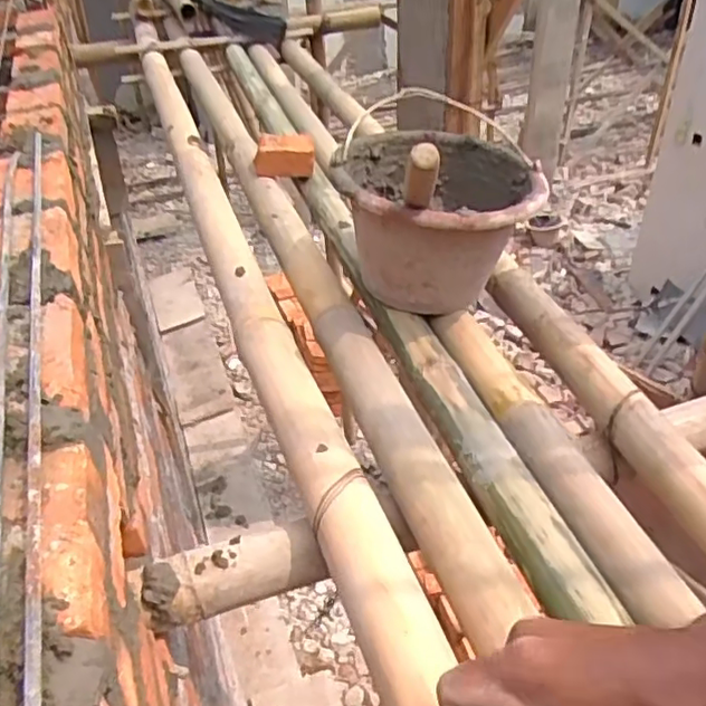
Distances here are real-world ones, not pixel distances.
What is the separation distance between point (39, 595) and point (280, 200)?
76.3 centimetres

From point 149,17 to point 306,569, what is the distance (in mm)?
1772

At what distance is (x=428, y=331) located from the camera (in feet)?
2.604

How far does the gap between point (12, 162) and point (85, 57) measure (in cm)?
114.4

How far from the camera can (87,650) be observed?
35.5 centimetres

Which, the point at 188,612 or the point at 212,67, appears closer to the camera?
the point at 188,612

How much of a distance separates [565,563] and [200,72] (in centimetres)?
142.9

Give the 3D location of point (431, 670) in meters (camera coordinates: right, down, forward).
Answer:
(0.056, 0.225, 0.479)

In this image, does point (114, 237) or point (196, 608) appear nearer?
point (196, 608)

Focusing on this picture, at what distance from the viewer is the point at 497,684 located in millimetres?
300

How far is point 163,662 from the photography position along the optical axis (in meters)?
0.576

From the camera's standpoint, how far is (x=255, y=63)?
5.208 feet

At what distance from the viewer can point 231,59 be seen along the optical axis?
1599 millimetres

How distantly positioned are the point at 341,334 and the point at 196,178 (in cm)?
49.7

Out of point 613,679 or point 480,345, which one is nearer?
point 613,679

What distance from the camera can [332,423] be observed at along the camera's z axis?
26.11 inches

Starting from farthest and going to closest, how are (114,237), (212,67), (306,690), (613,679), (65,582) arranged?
1. (306,690)
2. (212,67)
3. (114,237)
4. (65,582)
5. (613,679)

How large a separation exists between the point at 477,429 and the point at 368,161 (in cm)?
37.1

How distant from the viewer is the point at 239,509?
2.851 meters

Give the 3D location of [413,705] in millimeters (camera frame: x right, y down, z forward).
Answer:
(42, 241, 463)

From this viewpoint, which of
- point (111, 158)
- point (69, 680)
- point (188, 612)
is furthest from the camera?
point (111, 158)

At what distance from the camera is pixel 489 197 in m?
0.853

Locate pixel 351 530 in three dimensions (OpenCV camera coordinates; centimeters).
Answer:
(-0.1, 15.0, 57.4)
